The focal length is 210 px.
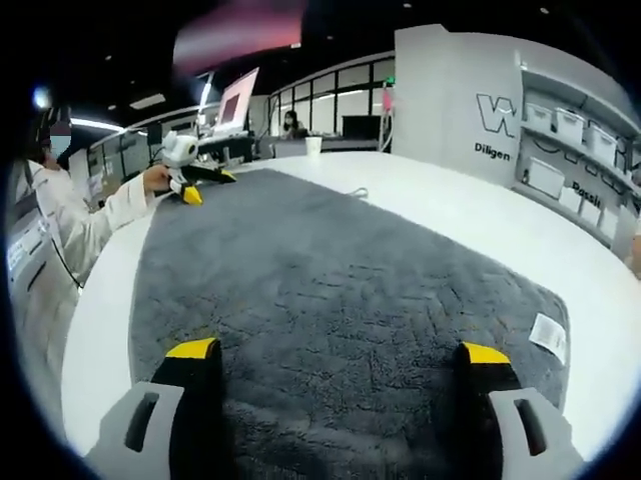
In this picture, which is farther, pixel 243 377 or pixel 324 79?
pixel 324 79

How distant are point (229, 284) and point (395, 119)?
9.688 ft

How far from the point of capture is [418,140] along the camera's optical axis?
2321 mm

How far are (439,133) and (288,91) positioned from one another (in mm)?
4949

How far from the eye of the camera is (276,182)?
1.451ft

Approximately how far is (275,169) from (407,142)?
2.465m

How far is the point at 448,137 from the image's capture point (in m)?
2.040

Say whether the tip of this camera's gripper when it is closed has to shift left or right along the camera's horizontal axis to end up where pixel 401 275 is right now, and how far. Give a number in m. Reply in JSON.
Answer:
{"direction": "right", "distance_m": 0.048}

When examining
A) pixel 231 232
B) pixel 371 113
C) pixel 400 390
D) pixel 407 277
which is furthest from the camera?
pixel 371 113

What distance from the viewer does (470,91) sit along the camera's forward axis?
5.053 ft

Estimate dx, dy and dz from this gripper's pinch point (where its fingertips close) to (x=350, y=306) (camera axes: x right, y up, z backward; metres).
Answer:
(0.002, 0.015, -0.016)

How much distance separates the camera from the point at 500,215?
32.9cm

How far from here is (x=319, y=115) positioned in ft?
14.312

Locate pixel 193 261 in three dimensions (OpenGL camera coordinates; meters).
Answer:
(-0.142, -0.013, -0.186)

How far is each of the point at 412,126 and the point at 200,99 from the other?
5716 millimetres

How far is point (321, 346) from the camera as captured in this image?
11.6 cm

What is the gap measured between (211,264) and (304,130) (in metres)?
3.208

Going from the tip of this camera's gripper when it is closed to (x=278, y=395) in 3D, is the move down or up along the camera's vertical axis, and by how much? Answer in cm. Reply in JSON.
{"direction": "down", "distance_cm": 1.9}

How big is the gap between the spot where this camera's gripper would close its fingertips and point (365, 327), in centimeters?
1.1

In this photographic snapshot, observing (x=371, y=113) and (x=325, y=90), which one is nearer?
(x=371, y=113)

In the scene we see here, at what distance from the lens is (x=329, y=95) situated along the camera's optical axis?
3.902 meters

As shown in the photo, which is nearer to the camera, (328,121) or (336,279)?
(336,279)

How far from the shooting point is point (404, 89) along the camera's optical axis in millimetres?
2093

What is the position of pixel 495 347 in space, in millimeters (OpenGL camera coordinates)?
(112, -68, -102)

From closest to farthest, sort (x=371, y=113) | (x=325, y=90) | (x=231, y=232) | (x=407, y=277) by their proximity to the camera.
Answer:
(x=407, y=277) < (x=231, y=232) < (x=371, y=113) < (x=325, y=90)

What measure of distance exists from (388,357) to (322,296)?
2.58 inches

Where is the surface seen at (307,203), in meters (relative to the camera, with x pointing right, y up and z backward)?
(-0.036, 0.070, -0.320)
